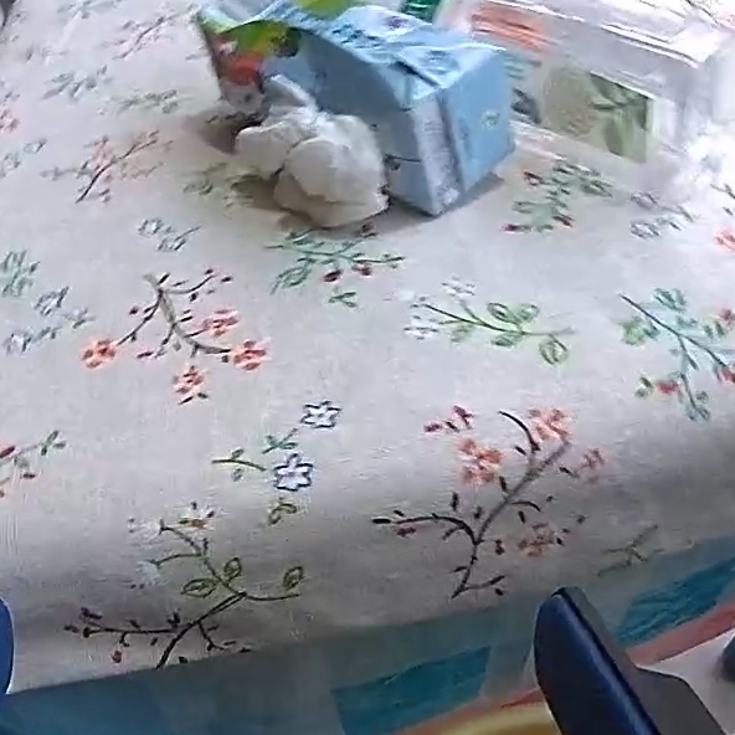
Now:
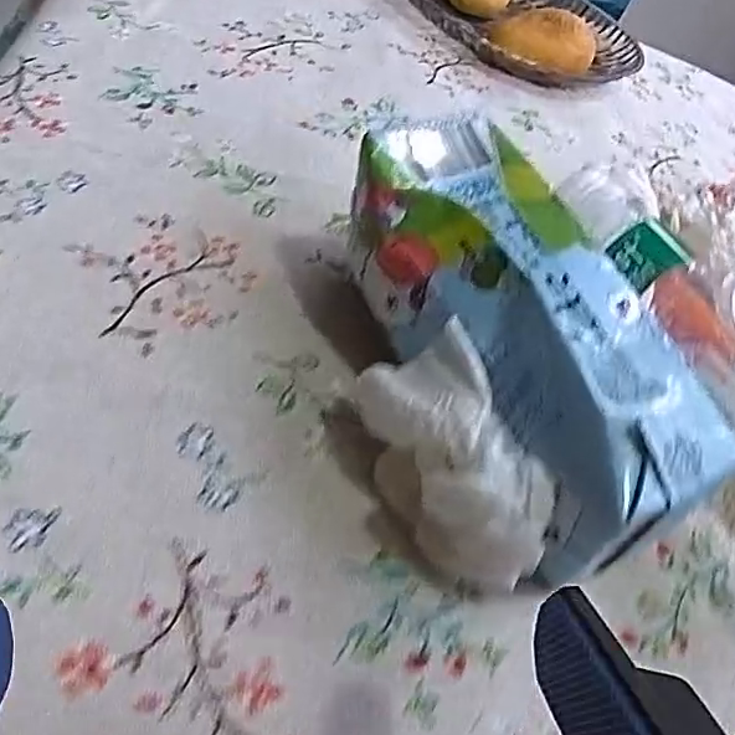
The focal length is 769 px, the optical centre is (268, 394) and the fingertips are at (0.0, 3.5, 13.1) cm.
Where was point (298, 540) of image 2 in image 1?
[230, 247]
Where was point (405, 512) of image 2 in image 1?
[299, 206]
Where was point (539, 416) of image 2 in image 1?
[342, 93]
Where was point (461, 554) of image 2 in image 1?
[335, 200]
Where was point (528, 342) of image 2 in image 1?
[326, 64]
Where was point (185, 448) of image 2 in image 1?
[144, 232]
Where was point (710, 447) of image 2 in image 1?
[463, 52]
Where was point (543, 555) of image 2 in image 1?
[388, 173]
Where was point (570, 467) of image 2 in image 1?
[370, 107]
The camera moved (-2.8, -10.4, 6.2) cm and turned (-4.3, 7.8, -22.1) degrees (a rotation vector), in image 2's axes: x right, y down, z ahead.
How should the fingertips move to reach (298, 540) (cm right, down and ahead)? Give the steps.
Match in image 1: (230, 247)
Lens distortion: small
Corrected for the turn = (230, 247) rotated by (4.3, -7.8, 22.1) degrees = (196, 162)
Parallax in y = 162 - 540 = -378 px
Pixels from centre = 162 - 394 = -232 px
Depth = (focal length · move down - pixels from centre · move ahead) / parallax = (769 · (-10.4) - (-232) · 6.2) / (-378) = (-7997.6 - (-1438.4)) / (-378) = -6559.2 / (-378) = 17.4 cm
Right of the camera = (x - centre x) · depth / focal length = (298 - 268) · 17.4 / 769 = 0.7 cm
Down from the camera = (y - centre y) · depth / focal length = (540 - 394) · 17.4 / 769 = 3.3 cm
From the fingertips = (right, down, depth) - fingertips = (0.7, 3.3, 17.4) - (0.0, 3.5, 13.1) = (0.7, -0.2, 4.3) cm
Between the fingers? no
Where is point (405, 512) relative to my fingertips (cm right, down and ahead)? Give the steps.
Match in image 1: (299, 206)
Lens distortion: small
Corrected for the turn = (299, 206) rotated by (4.3, -7.8, 22.1) degrees = (277, 152)
Parallax in y = 152 - 512 = -360 px
Pixels from centre = 152 - 394 = -242 px
Depth = (focal length · move down - pixels from centre · move ahead) / parallax = (769 · (-10.4) - (-242) · 6.2) / (-360) = (-7997.6 - (-1500.4)) / (-360) = -6497.2 / (-360) = 18.0 cm
Right of the camera = (x - centre x) · depth / focal length = (405 - 268) · 18.0 / 769 = 3.2 cm
Down from the camera = (y - centre y) · depth / focal length = (512 - 394) · 18.0 / 769 = 2.8 cm
From the fingertips = (right, down, depth) - fingertips = (3.2, 2.8, 18.0) - (0.0, 3.5, 13.1) = (3.2, -0.7, 4.9) cm
Between the fingers? no
